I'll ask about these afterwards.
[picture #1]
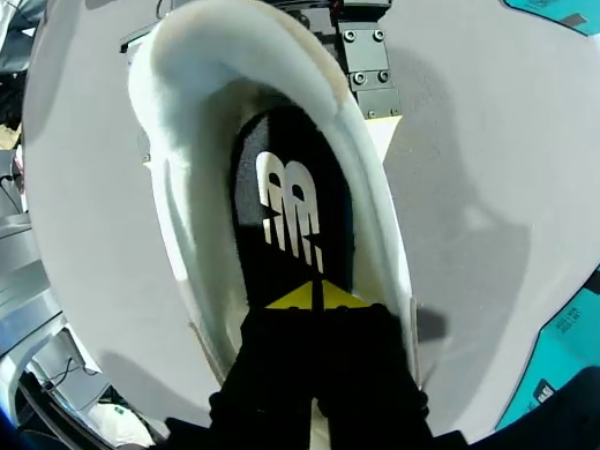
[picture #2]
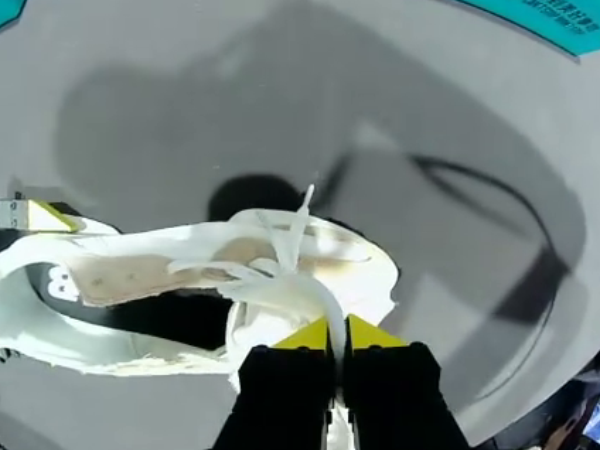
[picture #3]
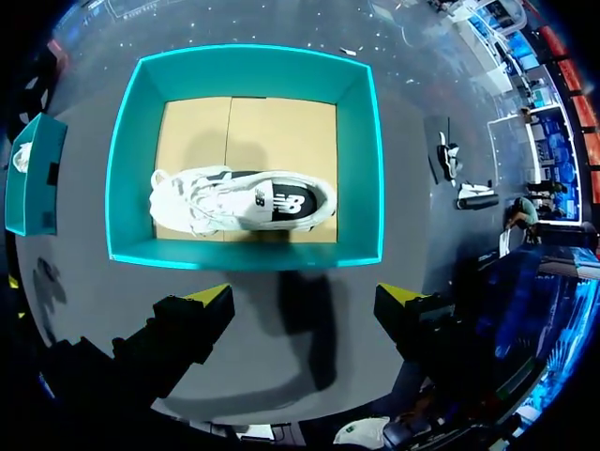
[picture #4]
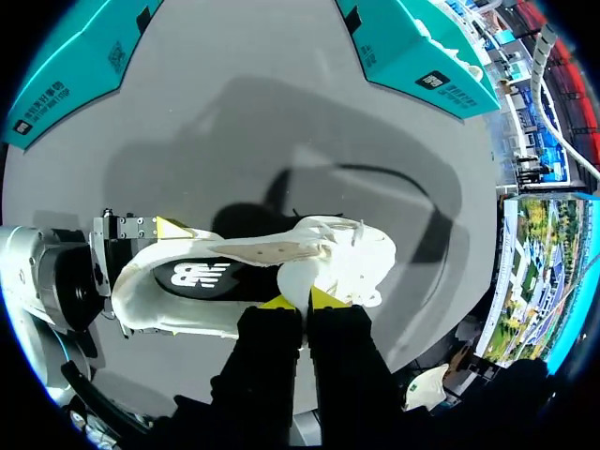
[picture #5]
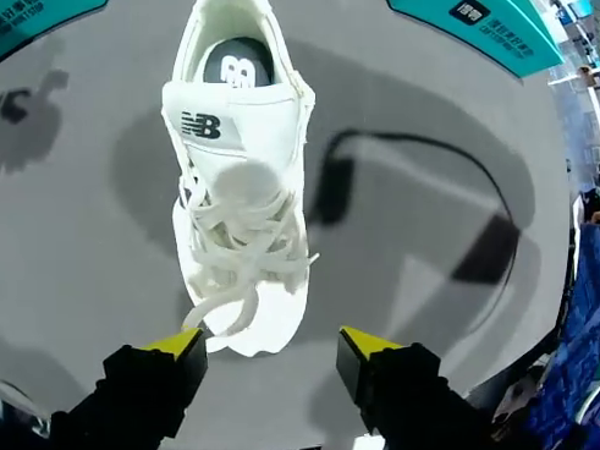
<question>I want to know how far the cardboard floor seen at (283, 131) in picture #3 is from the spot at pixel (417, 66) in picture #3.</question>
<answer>Approx. 2259 mm.</answer>
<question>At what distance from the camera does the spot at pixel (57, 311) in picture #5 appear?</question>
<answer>Approx. 183 mm.</answer>
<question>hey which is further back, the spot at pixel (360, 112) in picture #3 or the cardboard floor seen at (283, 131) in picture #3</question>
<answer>The cardboard floor seen at (283, 131) in picture #3.</answer>
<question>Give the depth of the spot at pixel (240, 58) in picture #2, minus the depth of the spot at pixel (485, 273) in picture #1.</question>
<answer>39 mm.</answer>
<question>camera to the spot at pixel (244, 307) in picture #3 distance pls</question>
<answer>Approx. 344 mm.</answer>
